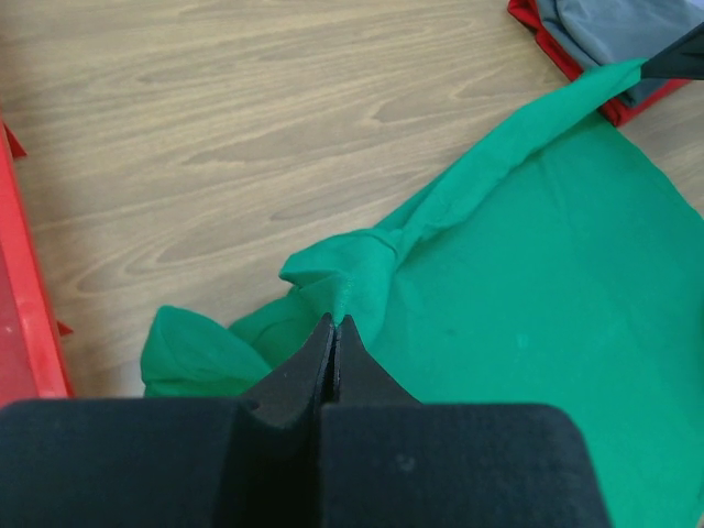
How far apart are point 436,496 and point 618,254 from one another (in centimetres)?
50.1

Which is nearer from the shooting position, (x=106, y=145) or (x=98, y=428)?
(x=98, y=428)

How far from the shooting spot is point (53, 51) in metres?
0.369

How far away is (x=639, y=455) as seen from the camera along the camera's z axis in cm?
37.4

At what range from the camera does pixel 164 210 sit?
34.5cm

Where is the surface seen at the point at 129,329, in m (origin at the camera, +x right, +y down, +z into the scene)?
(-0.162, 0.043, 0.308)

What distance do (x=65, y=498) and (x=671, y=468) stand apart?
487mm

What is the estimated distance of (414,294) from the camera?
14.54 inches

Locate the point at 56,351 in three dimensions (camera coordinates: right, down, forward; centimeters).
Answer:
(-15.6, 4.3, 22.3)

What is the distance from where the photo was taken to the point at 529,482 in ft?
0.096

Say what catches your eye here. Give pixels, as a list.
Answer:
- green t-shirt (363, 281)

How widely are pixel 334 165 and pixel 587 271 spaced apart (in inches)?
10.75

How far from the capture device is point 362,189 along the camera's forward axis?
1.311 feet

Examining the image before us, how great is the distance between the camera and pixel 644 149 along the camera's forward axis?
524 mm

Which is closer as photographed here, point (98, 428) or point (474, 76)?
point (98, 428)

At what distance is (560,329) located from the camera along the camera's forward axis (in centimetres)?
39.8

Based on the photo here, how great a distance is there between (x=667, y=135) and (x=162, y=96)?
0.595 meters

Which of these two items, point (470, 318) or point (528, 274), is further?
point (528, 274)
